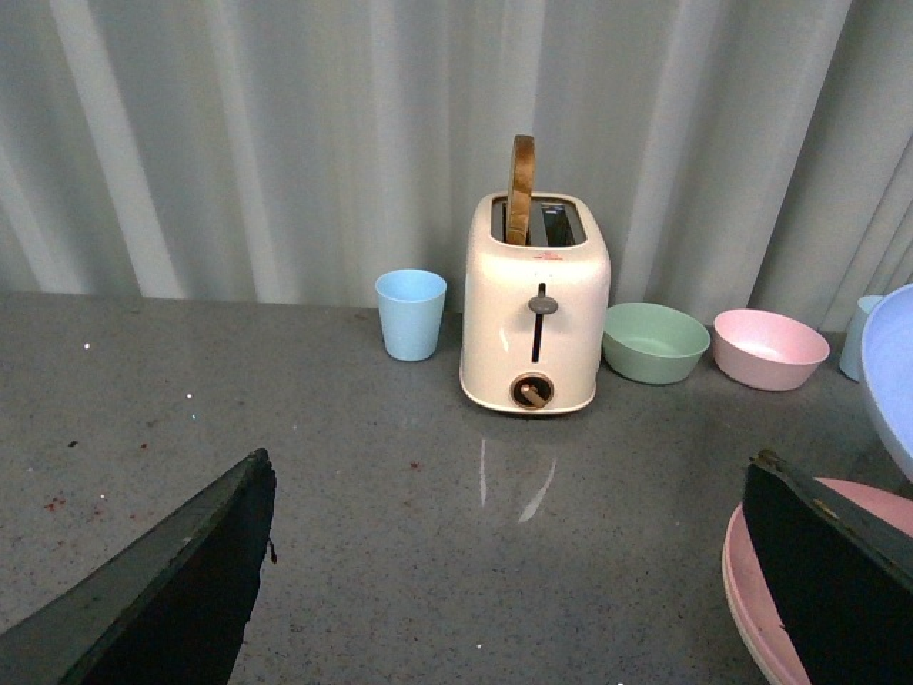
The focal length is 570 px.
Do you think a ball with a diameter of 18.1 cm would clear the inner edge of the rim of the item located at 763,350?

No

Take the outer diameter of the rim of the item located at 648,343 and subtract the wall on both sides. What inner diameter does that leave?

12.3 cm

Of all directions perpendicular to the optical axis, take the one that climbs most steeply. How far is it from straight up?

30°

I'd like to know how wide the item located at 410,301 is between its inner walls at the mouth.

7.5 cm

